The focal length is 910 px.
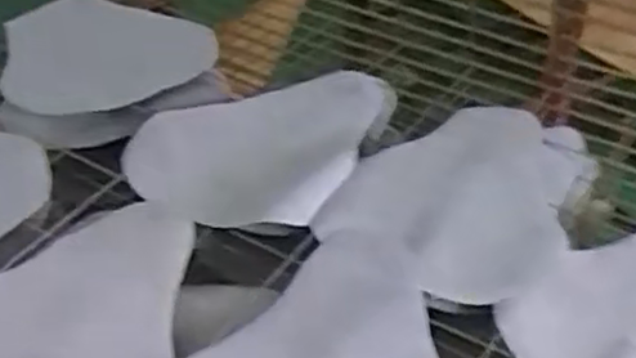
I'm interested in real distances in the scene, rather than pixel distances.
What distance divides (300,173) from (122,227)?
0.594 feet

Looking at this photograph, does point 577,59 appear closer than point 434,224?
No

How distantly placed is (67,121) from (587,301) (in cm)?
59.0

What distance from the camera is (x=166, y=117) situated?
102.4cm

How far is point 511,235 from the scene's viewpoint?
2.805ft

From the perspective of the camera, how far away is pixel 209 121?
39.92 inches

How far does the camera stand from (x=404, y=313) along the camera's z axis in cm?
79.1

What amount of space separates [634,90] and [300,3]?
470mm

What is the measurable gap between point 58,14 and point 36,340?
666 mm

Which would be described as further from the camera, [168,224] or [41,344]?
[168,224]

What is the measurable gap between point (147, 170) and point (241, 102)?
0.133m

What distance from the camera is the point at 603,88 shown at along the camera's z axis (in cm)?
103.8

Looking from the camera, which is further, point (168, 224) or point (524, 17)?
point (524, 17)

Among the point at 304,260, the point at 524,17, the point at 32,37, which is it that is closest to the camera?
the point at 304,260

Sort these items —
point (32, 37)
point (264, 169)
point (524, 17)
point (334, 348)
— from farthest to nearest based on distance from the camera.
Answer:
point (32, 37) → point (524, 17) → point (264, 169) → point (334, 348)

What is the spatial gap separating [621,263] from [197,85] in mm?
525

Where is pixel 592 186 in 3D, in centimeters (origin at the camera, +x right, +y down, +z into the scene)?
(30.3, 0.8, 98.9)

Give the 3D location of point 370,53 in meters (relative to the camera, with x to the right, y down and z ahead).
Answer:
(0.068, -0.163, 1.184)

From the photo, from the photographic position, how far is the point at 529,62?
3.568 feet

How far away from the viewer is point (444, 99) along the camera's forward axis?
1.164 m

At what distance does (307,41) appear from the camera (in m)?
1.260

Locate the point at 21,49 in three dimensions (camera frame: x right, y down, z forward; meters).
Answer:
(-0.454, -0.199, 1.441)

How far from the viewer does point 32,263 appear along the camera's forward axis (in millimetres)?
846
